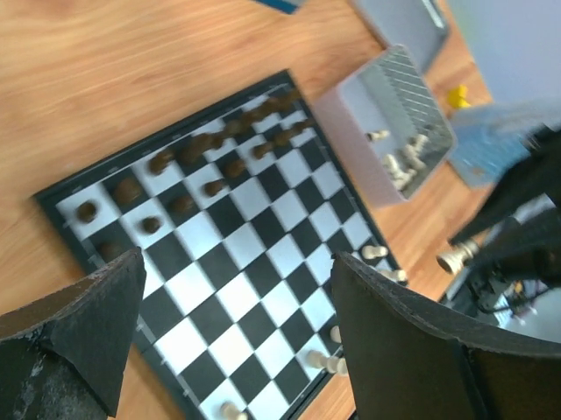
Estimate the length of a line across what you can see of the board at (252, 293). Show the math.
True span ~ 31.4 cm
Endpoints: (159, 131), (312, 398)
Apparent span = sqrt((312 - 159)**2 + (398 - 131)**2) = 308 px
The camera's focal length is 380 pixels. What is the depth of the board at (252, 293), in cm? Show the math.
Depth = focal length * true span / apparent span = 380 * 31.4 / 308 = 38.7 cm
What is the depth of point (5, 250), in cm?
30.3
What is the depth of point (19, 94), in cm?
32.6
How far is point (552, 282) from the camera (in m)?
0.549
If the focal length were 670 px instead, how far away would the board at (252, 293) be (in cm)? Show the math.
Depth = focal length * true span / apparent span = 670 * 31.4 / 308 = 68.3 cm
